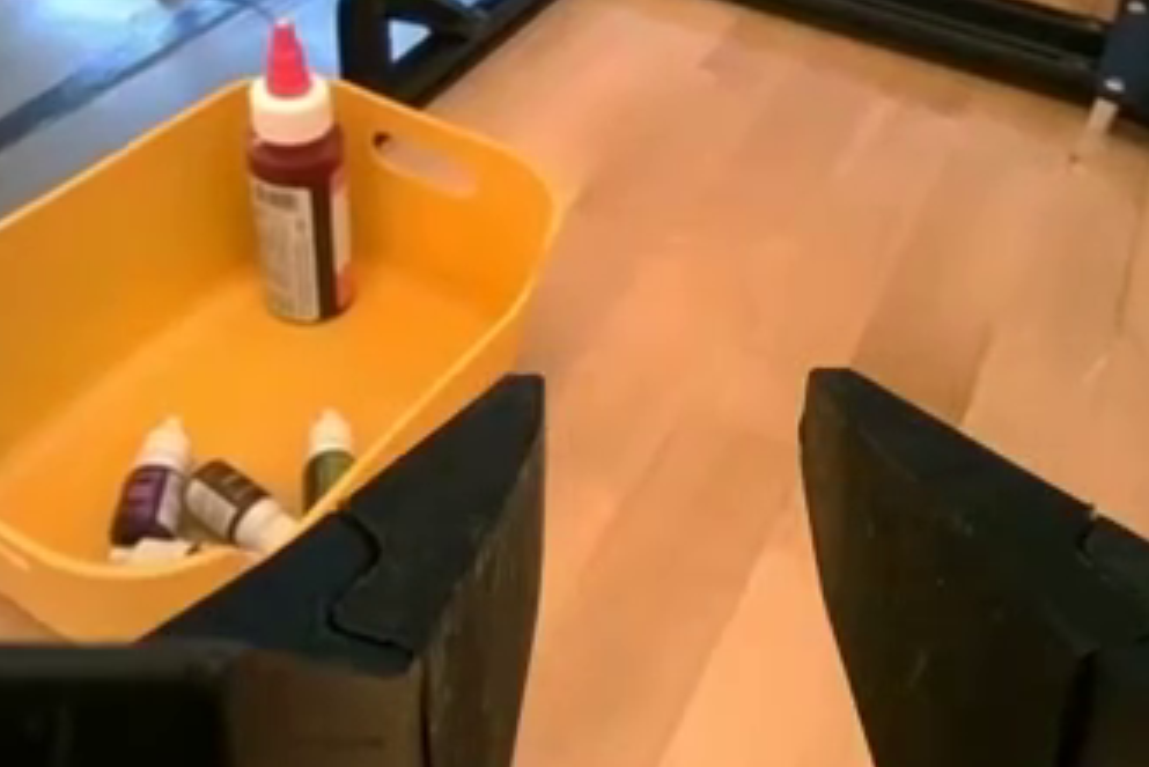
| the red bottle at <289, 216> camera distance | 407 mm. |
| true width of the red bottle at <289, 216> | 34 mm. |
